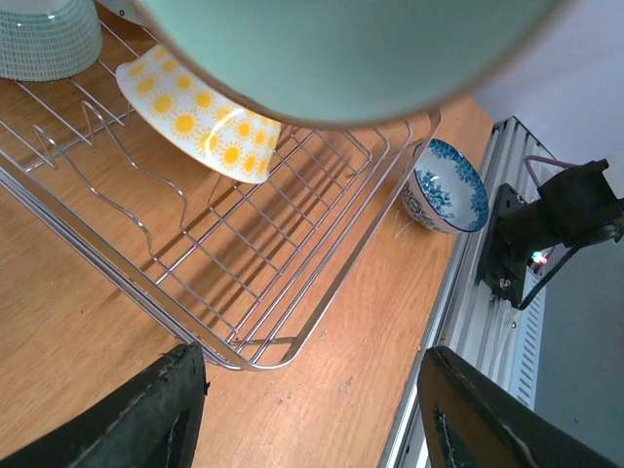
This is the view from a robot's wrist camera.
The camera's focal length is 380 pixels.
- gripper to the dish rack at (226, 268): go left or go right?
= left
- What three-part shift, in the hand's frame, reaches the pale green bowl at (328, 63)? Give it in m. Just the number. Count right and up and forward as positive.
= (0.004, 0.067, 0.056)
- The yellow-flowered bowl at (232, 140) is on the left or the right of the end effector?
= left
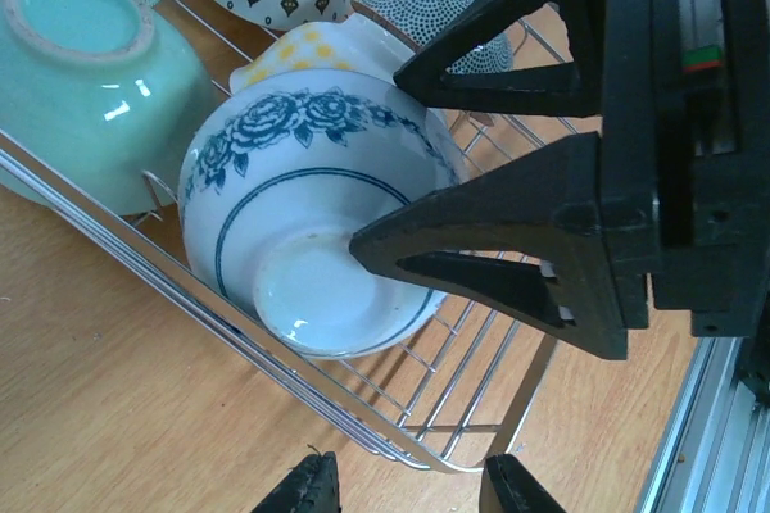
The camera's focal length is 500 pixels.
- gripper to the celadon bowl at (107, 92): go left or go right?
= left
- What three-part shift, in the hand's frame, reaches the blue floral bowl at (312, 154)? Give it in m. Just the number. Count right and up and forward as positive.
= (-0.031, 0.046, 0.089)
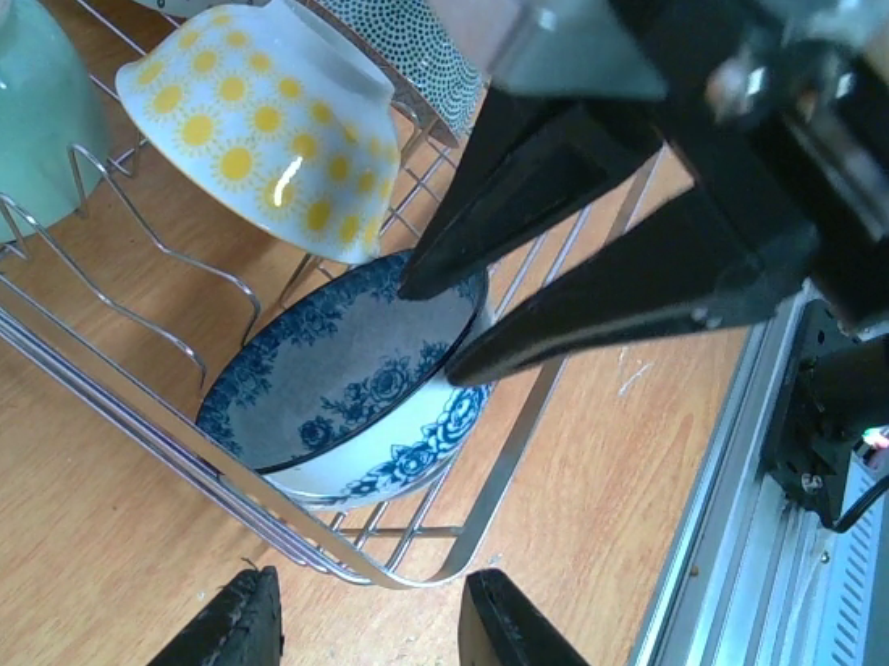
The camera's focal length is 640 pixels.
- gripper to the blue floral bowl at (337, 404): go left or go right?
= left
- What three-part shift, in the hand's frame, reaches the yellow-patterned bowl at (254, 97)? Give it in m. Just the number. Count right and up and forward as positive.
= (-0.039, 0.065, 0.152)
